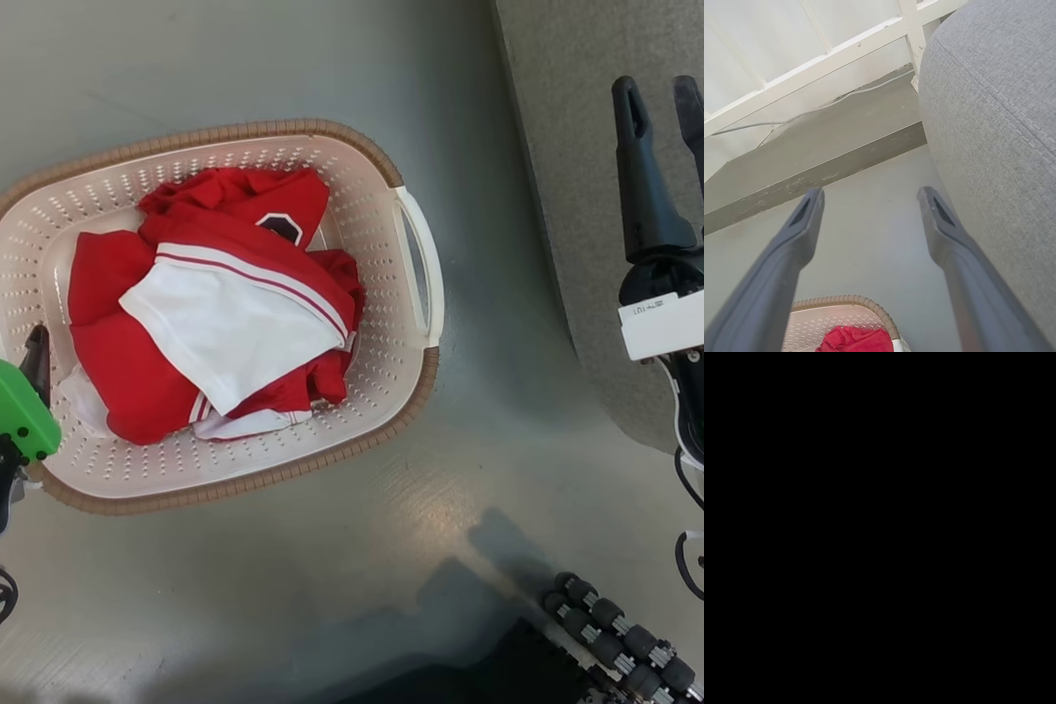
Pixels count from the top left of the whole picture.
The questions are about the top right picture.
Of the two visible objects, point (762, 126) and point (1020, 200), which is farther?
point (762, 126)

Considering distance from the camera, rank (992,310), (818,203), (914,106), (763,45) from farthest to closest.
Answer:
1. (763,45)
2. (914,106)
3. (818,203)
4. (992,310)

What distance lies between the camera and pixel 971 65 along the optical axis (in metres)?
0.197

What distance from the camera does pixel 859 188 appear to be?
1.953ft

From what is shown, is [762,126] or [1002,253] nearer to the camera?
[1002,253]

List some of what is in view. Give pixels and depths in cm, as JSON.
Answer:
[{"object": "raised grey step", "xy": [803, 165], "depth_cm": 62.7}, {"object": "basket", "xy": [838, 317], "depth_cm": 31.4}]

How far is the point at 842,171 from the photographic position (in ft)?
2.067

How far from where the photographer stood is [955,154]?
215mm

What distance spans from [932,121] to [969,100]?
0.270 feet

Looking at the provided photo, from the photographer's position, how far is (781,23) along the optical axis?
0.699 metres

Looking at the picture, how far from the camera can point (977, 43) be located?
20.1 centimetres

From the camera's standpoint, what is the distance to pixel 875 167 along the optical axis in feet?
2.045

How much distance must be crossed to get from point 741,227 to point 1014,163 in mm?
742

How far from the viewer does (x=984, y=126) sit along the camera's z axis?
0.171 metres

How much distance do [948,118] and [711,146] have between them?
2.847ft

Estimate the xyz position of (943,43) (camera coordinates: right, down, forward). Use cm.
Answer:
(6.5, -13.6, 24.7)

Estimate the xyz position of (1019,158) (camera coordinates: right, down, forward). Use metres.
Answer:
(0.079, -0.010, 0.140)

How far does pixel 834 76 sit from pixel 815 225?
2.590 feet
